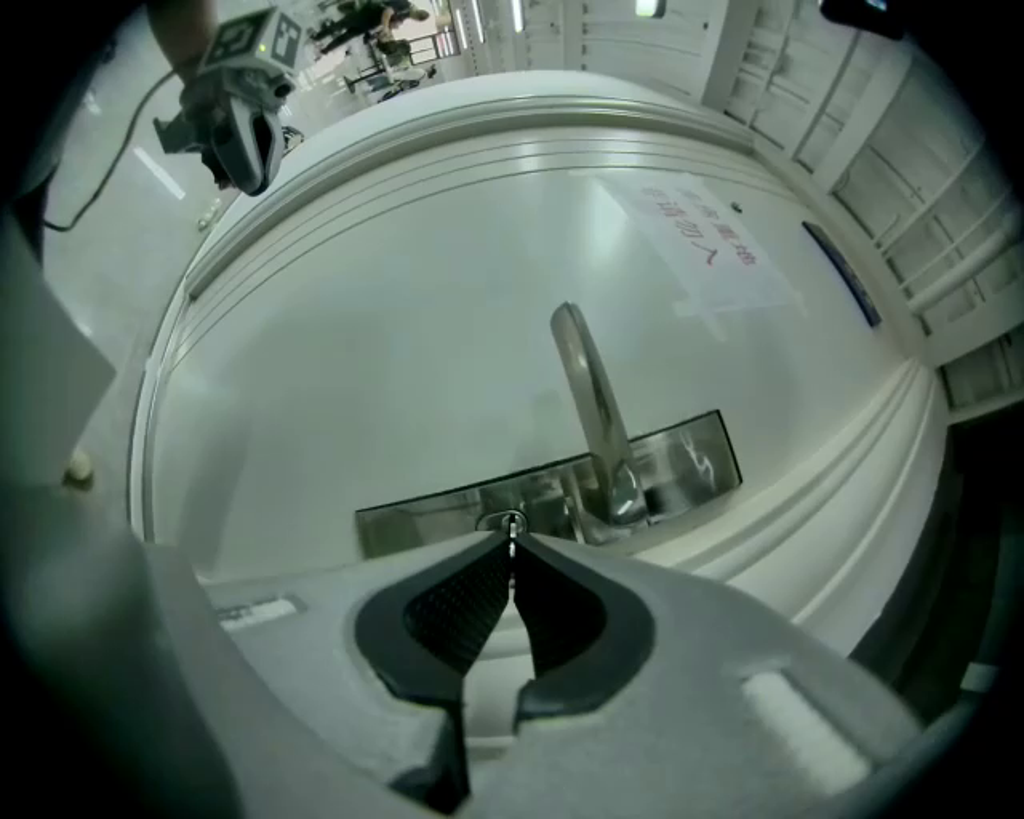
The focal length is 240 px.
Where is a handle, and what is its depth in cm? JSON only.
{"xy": [589, 402], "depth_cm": 13.0}
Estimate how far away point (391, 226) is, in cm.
28.6
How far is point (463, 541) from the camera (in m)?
0.09
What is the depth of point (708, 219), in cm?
24.6
